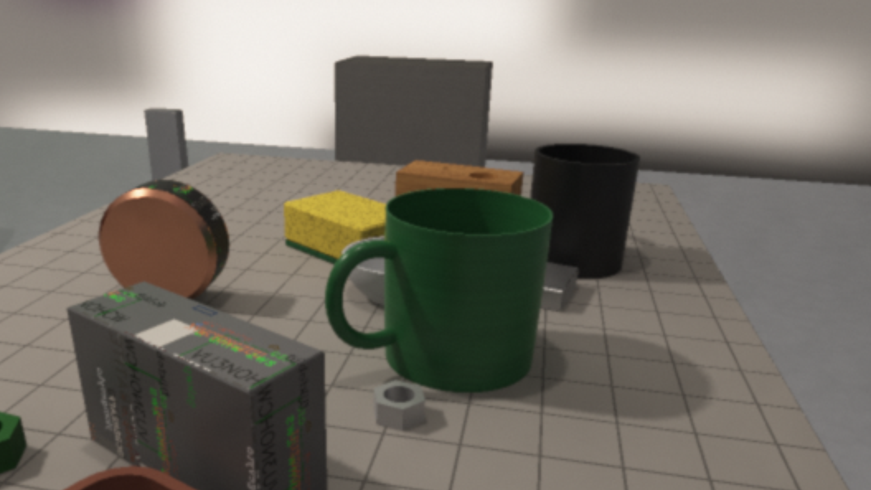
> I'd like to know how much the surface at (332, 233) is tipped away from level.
about 90°
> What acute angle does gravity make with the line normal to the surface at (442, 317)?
about 89°
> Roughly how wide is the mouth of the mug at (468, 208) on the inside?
about 9.4 cm
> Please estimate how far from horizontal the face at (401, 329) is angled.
about 88°
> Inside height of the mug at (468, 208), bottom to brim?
about 9.3 cm
